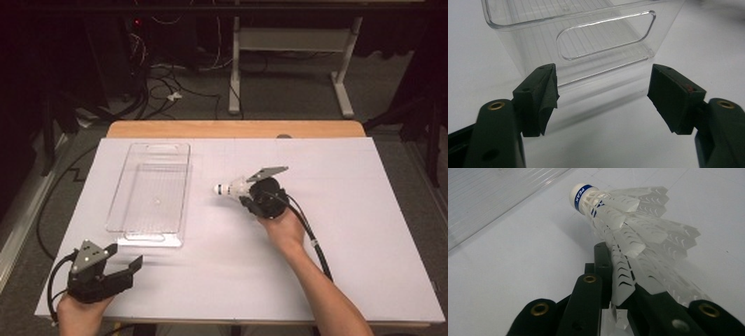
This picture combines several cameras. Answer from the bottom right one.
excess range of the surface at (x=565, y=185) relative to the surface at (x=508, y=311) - 7 cm.
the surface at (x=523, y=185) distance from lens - 20 cm.
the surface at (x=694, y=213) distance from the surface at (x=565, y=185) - 16 cm.
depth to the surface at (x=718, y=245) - 15 cm.
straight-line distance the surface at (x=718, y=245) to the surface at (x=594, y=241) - 12 cm.
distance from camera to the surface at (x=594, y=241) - 16 cm.
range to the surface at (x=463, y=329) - 12 cm.
